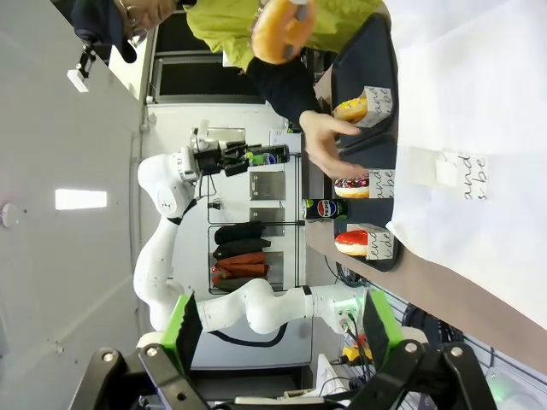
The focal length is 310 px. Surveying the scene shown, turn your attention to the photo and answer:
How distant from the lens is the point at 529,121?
22.0cm

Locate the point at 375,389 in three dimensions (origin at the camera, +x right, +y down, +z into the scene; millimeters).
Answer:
(32, 52, 78)

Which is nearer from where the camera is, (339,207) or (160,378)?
(160,378)

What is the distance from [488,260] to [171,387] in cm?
35.5

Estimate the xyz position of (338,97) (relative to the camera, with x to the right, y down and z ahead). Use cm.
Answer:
(17.5, -29.3, 73.2)

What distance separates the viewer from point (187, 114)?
115.68 inches

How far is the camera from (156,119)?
2932 millimetres

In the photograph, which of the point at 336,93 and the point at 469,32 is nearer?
the point at 469,32

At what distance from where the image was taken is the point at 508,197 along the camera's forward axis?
0.856 feet

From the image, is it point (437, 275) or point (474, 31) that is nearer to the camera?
point (474, 31)

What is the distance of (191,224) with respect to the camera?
290.4cm

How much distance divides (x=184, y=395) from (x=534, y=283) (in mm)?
330

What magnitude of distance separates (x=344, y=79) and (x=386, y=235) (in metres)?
0.40

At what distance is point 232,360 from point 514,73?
11.223ft

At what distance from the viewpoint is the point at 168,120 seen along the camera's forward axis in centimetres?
293.7

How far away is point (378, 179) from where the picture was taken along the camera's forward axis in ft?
1.69

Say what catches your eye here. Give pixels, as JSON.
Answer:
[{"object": "raised donut", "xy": [282, 29]}, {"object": "held can", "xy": [267, 157]}]

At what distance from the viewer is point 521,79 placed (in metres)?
0.22
